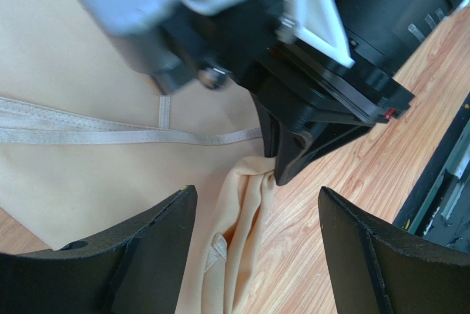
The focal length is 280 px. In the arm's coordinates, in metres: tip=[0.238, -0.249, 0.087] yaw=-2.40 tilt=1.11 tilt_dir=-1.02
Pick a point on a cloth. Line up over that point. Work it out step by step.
Cloth: pixel (73, 181)
Going straight down, the gripper lands at: (232, 200)
Offset right in the image ≈ -0.101 m
Offset up in the image ≈ 0.010 m
Image right, in the arm's axes = (cos(yaw), sin(yaw)) = (cos(-2.40), sin(-2.40)) = (-0.737, -0.675)
Image up, in the arm's axes = (-sin(yaw), cos(yaw)) = (0.675, -0.737)
Move = offset right × image right + offset up × image up = -0.101 × (-0.737, -0.675) + 0.010 × (0.675, -0.737) = (0.081, 0.061) m
Target = tip + move = (0.238, -0.249) + (0.081, 0.061) = (0.319, -0.188) m
Distance to move = √(0.081² + 0.061²) = 0.101 m
Lined up before the move (within 0.02 m)? 0.101 ≥ 0.02, so no
